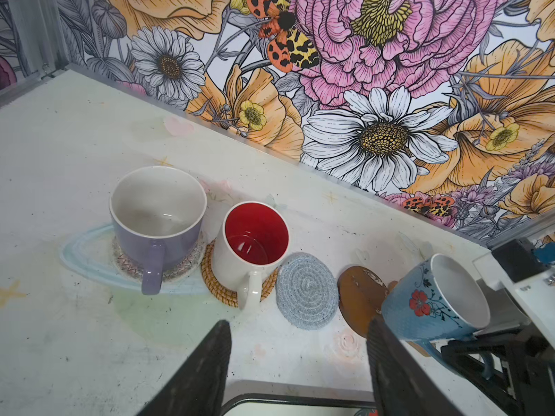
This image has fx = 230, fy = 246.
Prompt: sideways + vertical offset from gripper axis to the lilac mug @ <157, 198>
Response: 0.174 m left / 0.040 m down.

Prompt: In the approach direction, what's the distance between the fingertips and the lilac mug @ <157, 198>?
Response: About 0.201 m.

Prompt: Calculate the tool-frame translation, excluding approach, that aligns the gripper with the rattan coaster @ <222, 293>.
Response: 0.098 m left / 0.147 m down.

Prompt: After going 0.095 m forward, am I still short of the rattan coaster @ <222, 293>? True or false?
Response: True.

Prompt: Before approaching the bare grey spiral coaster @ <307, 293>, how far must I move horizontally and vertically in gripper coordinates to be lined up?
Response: 0.014 m right / 0.188 m down.

